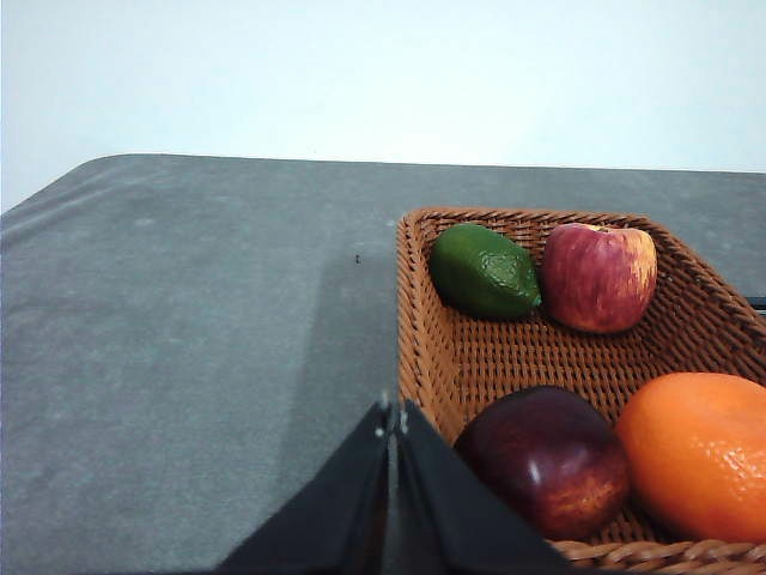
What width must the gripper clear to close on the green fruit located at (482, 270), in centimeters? 8.3 cm
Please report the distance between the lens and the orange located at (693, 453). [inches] 8.2 in
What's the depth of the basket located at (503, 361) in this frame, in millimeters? 340 mm
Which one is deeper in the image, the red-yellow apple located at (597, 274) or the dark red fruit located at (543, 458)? the red-yellow apple
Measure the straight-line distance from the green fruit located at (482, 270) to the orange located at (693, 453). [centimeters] 17.3 cm
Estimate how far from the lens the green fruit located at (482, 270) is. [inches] 13.9 in
